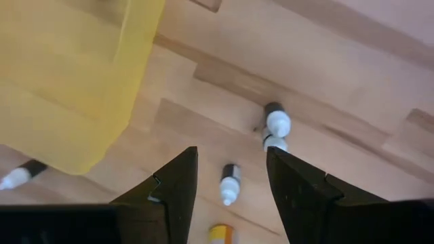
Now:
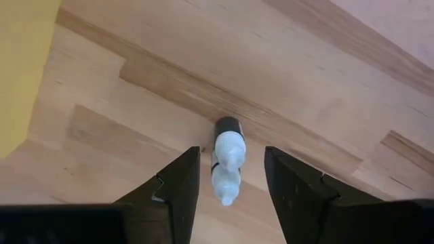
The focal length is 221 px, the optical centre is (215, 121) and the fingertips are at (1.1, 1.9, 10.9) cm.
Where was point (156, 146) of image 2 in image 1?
[218, 126]
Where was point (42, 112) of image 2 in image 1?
[139, 105]
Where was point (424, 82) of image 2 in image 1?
out of view
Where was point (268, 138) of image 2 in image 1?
[306, 118]
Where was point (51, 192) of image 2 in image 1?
[141, 163]
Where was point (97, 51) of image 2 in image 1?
[178, 59]
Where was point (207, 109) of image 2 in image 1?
[258, 96]
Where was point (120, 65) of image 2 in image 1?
[194, 68]
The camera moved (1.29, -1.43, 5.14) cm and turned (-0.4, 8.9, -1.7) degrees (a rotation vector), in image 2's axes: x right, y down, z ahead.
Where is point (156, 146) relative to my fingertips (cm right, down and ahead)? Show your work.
In image 1: (218, 126)
Lens distortion: small
Corrected for the turn = (218, 126) rotated by (0.4, -8.9, 1.7) degrees = (183, 124)
Parallax in x = 183 - 156 = 27 px
Pixels from centre = 183 - 215 = -32 px
Depth = (focal length * move right - pixels from centre * move ahead) / parallax = (221 * 1.29 - (-32) * 5.14) / 27 = (285.09 - (-164.48)) / 27 = 449.57 / 27 = 16.7 cm
Right of the camera = (x - centre x) * depth / focal length = (156 - 215) * 16.7 / 221 = -4.5 cm
Down from the camera = (y - centre y) * depth / focal length = (146 - 121) * 16.7 / 221 = 1.9 cm
Offset = (right, down, depth) - fingertips = (-4.5, 1.9, 16.7) - (1.1, 1.9, 10.9) = (-5.6, 0.0, 5.8) cm
Would the fingertips close on that exact spot? no
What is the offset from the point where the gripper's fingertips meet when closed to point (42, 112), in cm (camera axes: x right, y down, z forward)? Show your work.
In image 1: (139, 105)
Lens distortion: small
Corrected for the turn = (139, 105) rotated by (0.4, -8.9, 1.7) degrees = (99, 99)
Parallax in x = 99 - 42 = 57 px
Pixels from centre = 99 - 215 = -116 px
Depth = (focal length * move right - pixels from centre * move ahead) / parallax = (221 * 1.29 - (-116) * 5.14) / 57 = (285.09 - (-596.24)) / 57 = 881.33 / 57 = 15.5 cm
Right of the camera: about -12.3 cm
Down from the camera: about -0.6 cm
Offset = (right, down, depth) - fingertips = (-12.3, -0.6, 15.5) - (1.1, 1.9, 10.9) = (-13.4, -2.5, 4.6) cm
Would the fingertips close on that exact spot? no
